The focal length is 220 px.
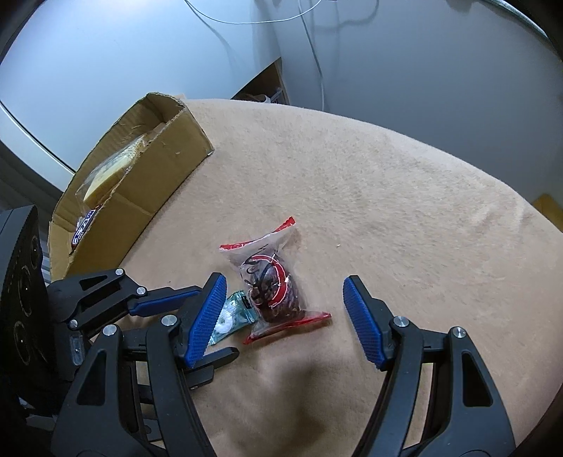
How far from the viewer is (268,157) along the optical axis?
0.636 feet

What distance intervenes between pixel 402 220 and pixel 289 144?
0.120 metres

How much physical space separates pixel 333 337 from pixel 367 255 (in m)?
0.060

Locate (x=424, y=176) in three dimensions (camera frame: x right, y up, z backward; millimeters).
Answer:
(118, 38, -150)

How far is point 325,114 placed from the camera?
0.203 metres

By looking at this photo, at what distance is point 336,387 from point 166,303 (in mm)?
131

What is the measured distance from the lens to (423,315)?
0.113 m

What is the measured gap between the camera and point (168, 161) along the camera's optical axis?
0.180 meters

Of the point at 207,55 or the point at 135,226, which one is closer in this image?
the point at 135,226

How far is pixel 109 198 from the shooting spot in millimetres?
144

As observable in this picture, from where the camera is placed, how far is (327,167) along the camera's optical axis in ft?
0.572

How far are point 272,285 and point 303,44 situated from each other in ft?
2.134

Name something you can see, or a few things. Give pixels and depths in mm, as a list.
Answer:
- yellow wrapped snack [105, 175]: 184 mm

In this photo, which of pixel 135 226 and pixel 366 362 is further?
pixel 135 226

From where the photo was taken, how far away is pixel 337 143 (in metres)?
0.182

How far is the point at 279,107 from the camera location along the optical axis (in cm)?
22.2

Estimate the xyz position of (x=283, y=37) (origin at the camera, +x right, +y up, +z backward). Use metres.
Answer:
(0.000, 0.549, -0.468)

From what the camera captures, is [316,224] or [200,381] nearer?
[200,381]
